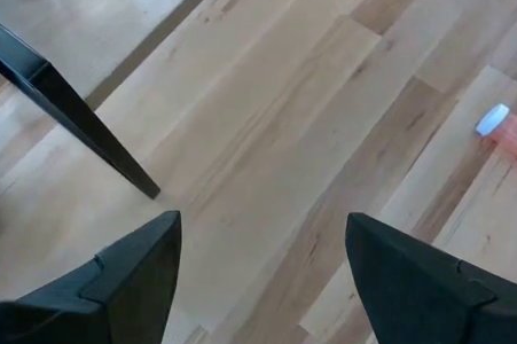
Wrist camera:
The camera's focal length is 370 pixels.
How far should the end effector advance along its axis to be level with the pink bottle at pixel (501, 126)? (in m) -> 0.19m
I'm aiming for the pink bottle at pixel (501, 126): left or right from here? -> Right
